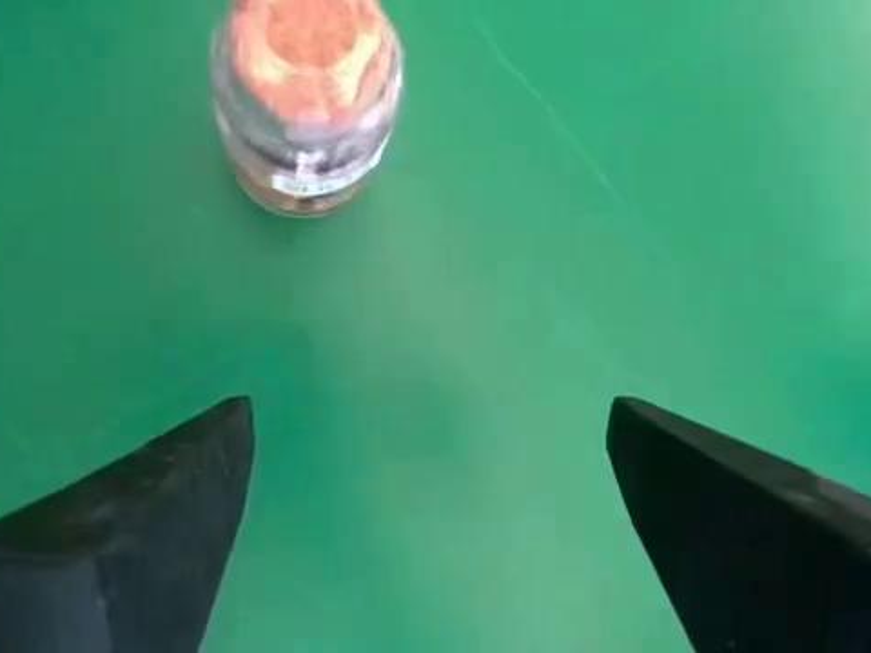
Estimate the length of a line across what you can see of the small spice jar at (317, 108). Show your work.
True span ≈ 3.7 cm
Endpoints: (215, 108), (396, 108)
Span in pixels = 396 - 215 = 181 px
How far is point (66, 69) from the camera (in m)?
0.161
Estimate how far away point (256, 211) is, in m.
0.167
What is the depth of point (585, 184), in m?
0.182
